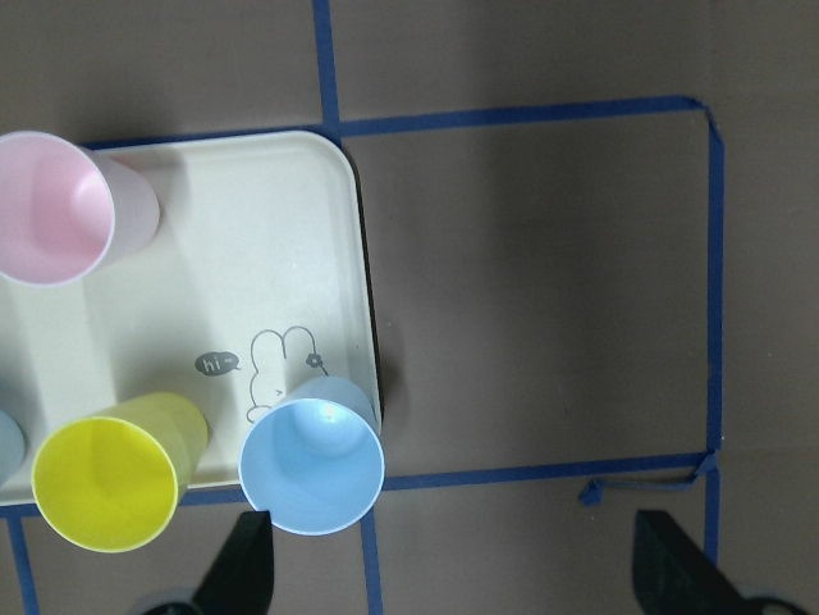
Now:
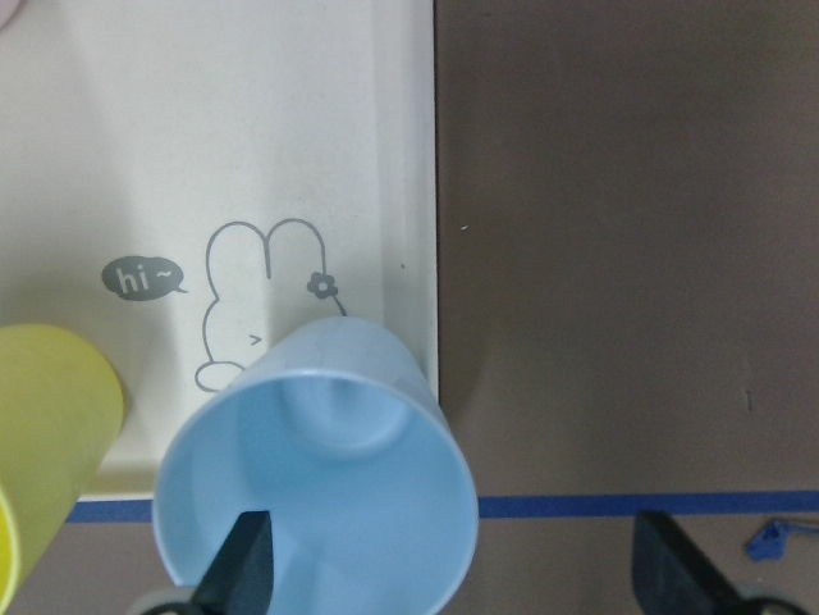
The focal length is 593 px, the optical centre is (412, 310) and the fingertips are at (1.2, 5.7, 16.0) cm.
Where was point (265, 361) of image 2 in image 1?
[283, 403]
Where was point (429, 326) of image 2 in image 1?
[372, 377]
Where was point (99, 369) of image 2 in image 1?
[195, 414]
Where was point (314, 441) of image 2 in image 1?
[314, 446]
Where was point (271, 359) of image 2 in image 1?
[287, 402]
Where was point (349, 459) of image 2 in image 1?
[335, 456]
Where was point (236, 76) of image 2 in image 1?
[263, 257]
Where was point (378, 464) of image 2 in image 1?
[349, 456]
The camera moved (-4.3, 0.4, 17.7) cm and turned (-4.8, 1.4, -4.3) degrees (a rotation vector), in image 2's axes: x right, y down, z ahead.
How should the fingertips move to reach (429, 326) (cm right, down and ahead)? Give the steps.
Same point in image 1: (372, 377)
Lens distortion: small
Corrected for the turn = (372, 377) rotated by (4.8, -1.4, 4.3) degrees = (355, 323)
Shift in x = 355 - 429 = -74 px
Pixels from centre = 355 - 412 = -57 px
Depth = (focal length * move right - pixels from centre * move ahead) / shift = (593 * (-4.3) - (-57) * 17.7) / (-74) = (-2549.9 - (-1008.9)) / (-74) = -1541 / (-74) = 20.8 cm
Right of the camera = (x - centre x) * depth / focal length = (429 - 412) * 20.8 / 593 = 0.6 cm
Down from the camera = (y - centre y) * depth / focal length = (326 - 310) * 20.8 / 593 = 0.6 cm
From the fingertips = (right, down, depth) - fingertips = (0.6, 0.6, 20.8) - (1.2, 5.7, 16.0) = (-0.6, -5.1, 4.8) cm
Between the fingers? no
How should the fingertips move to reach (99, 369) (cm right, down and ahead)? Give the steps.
Same point in image 1: (195, 414)
Lens distortion: small
Corrected for the turn = (195, 414) rotated by (4.8, -1.4, 4.3) degrees = (175, 347)
Shift in x = 175 - 99 = 76 px
Pixels from centre = 175 - 412 = -237 px
Depth = (focal length * move right - pixels from centre * move ahead) / shift = (593 * (-4.3) - (-237) * 17.7) / 76 = (-2549.9 - (-4194.9)) / 76 = 1645 / 76 = 21.6 cm
Right of the camera = (x - centre x) * depth / focal length = (99 - 412) * 21.6 / 593 = -11.4 cm
Down from the camera = (y - centre y) * depth / focal length = (369 - 310) * 21.6 / 593 = 2.1 cm
From the fingertips = (right, down, depth) - fingertips = (-11.4, 2.1, 21.6) - (1.2, 5.7, 16.0) = (-12.6, -3.6, 5.6) cm
Between the fingers? no
